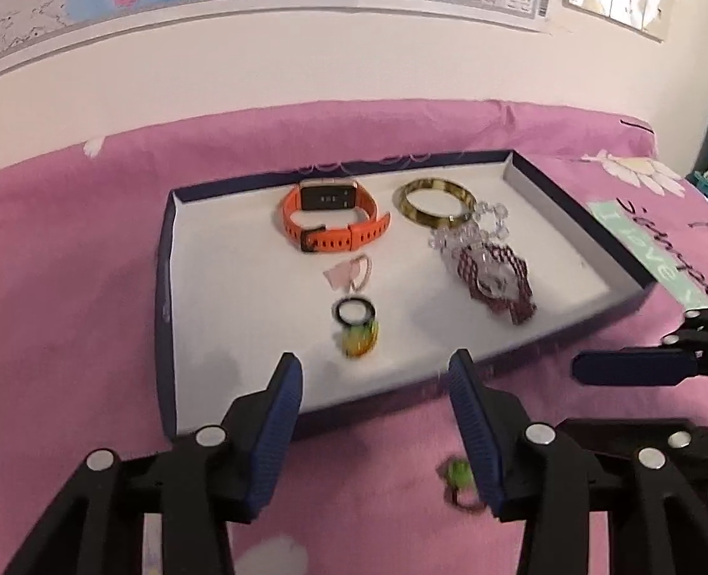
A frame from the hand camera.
How far away from the viewer does the spot at pixel (359,193) sit? (in centimetres) Round it. approximately 28 centimeters
Tell me which of the spot at pixel (674,83) and the spot at pixel (451,464) sits nearer to the lens. the spot at pixel (451,464)
does the spot at pixel (429,426) sit closer to the lens than the spot at pixel (63,90) does
True or false? true
checking depth order, the spot at pixel (570,251) or the spot at pixel (272,281) nearer the camera? the spot at pixel (272,281)
Now find how far the spot at pixel (674,83) is from the spot at pixel (570,251). (in centimetres) Round it. approximately 55 centimeters
Give the 3D distance separating the spot at pixel (429,426) and the spot at pixel (63,90). (in centimetres) Round it. approximately 39 centimeters
